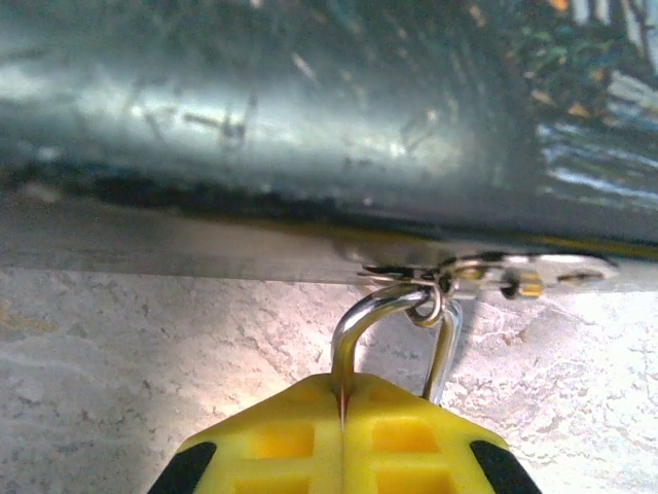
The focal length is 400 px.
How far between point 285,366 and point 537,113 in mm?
86

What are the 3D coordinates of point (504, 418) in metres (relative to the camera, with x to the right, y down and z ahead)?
(0.062, 0.059, 0.139)

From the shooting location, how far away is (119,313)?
0.316 ft

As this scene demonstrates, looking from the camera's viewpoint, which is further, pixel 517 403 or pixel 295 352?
pixel 517 403

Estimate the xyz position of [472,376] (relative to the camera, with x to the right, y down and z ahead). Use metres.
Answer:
(0.049, 0.044, 0.136)

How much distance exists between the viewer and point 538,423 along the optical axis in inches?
5.70

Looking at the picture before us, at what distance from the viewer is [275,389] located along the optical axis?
10.9cm

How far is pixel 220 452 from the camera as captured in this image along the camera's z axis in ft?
0.200

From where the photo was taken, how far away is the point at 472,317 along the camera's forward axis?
139 mm

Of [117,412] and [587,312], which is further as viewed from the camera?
[587,312]

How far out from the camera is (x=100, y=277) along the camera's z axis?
96 mm

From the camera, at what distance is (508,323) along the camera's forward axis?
0.478 ft

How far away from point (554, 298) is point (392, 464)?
12.8cm

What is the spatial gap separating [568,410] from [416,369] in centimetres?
7.1

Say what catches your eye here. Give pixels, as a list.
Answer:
- hasp (559, 267)

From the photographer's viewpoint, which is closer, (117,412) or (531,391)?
(117,412)

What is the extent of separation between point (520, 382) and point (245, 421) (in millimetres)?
113

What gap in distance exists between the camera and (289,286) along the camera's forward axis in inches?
4.50
